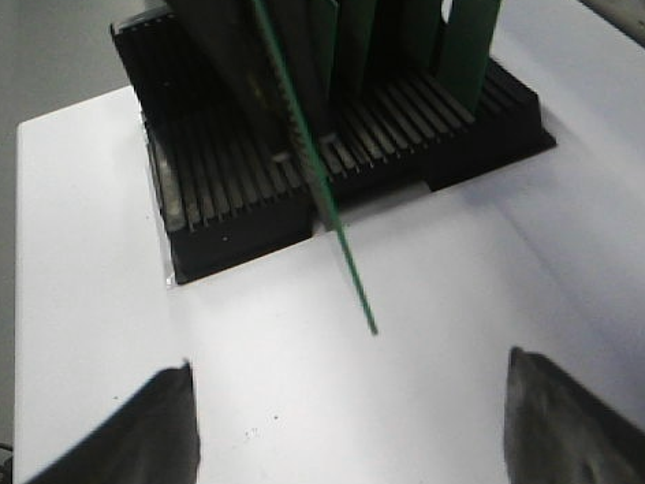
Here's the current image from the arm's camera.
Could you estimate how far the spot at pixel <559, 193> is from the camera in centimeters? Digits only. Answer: 42.6
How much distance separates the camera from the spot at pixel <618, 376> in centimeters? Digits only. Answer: 33.6
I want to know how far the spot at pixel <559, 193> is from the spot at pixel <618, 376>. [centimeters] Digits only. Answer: 13.3
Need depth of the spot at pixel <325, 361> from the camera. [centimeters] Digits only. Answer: 37.5
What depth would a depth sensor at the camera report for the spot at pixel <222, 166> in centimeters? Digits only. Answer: 45.9
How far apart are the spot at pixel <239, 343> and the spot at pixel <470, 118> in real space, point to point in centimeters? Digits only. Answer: 20.5
